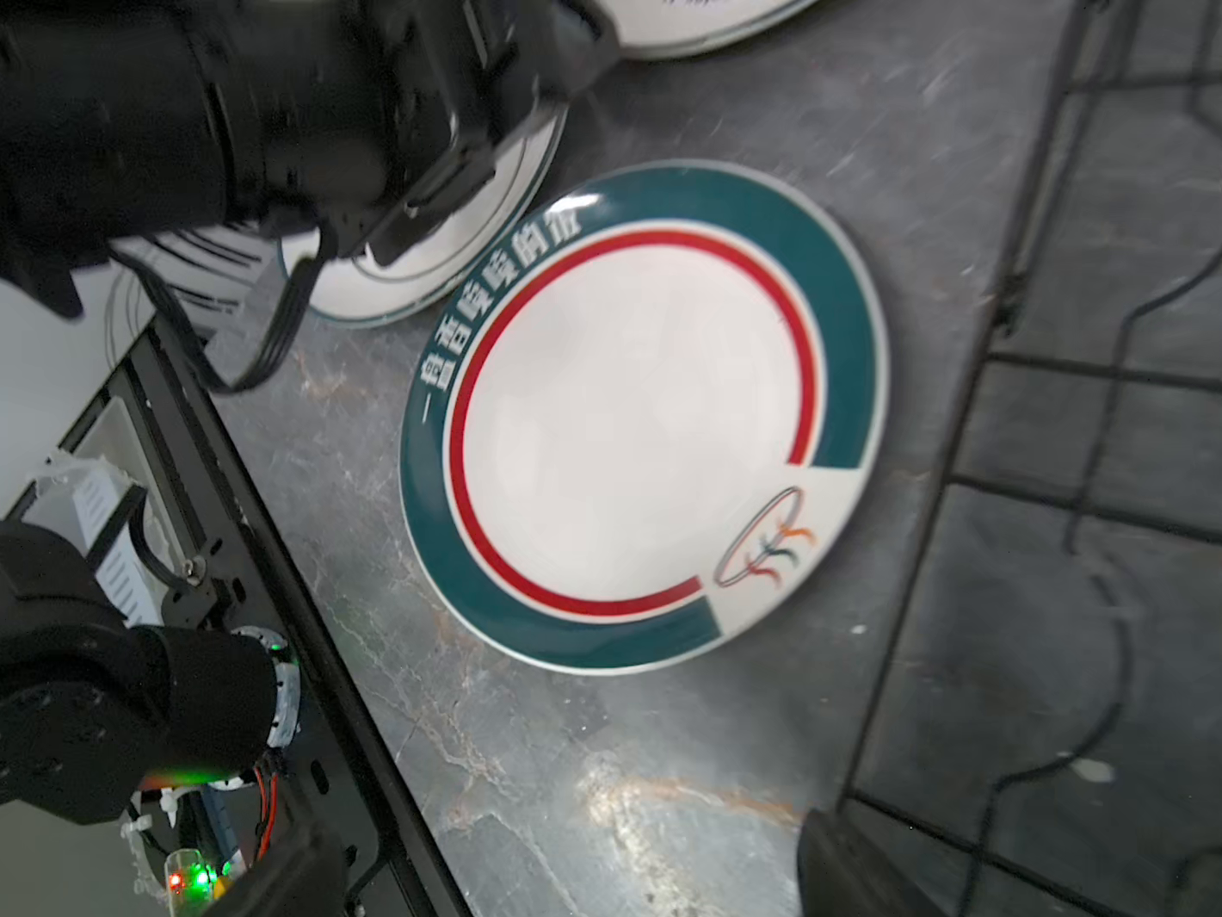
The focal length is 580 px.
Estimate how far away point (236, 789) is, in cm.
27.5
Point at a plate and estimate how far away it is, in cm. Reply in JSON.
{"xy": [646, 411], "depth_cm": 24.0}
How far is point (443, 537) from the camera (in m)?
0.253
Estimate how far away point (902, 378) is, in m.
0.208
